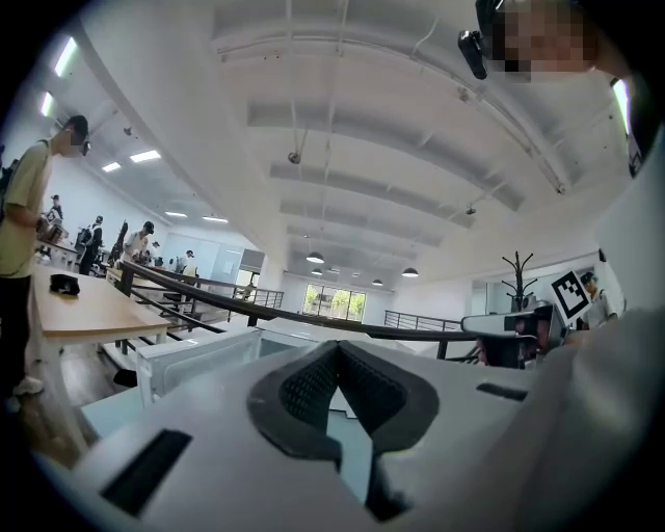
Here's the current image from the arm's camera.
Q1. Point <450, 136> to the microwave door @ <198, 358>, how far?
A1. 3.40 m

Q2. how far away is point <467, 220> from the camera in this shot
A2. 3.50 m

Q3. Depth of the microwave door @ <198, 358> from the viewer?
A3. 0.22 m

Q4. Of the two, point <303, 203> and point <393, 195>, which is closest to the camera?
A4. point <393, 195>

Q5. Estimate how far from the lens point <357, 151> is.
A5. 2.49 m

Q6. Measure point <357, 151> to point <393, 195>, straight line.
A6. 1.42 m

